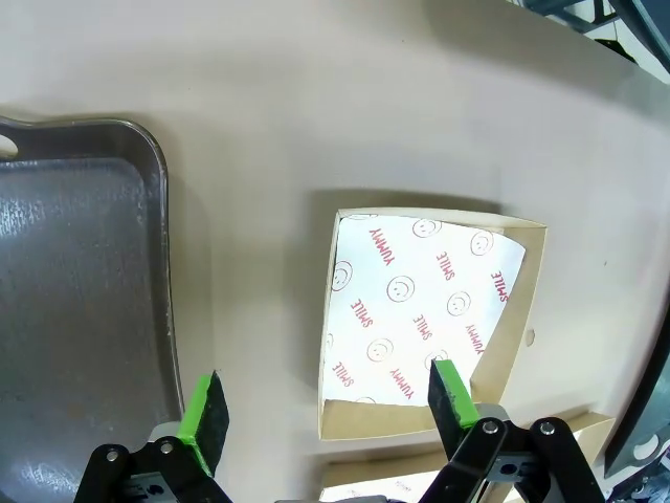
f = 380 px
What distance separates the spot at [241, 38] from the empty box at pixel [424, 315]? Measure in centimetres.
About 19.9 centimetres.

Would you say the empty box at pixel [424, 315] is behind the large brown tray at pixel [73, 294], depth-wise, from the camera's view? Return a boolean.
True

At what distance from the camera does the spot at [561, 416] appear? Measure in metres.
About 0.313 metres.

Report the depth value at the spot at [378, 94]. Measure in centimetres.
About 19.5 centimetres.

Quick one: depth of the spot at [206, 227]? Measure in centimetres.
About 19.8 centimetres.

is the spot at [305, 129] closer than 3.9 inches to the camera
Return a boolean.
False

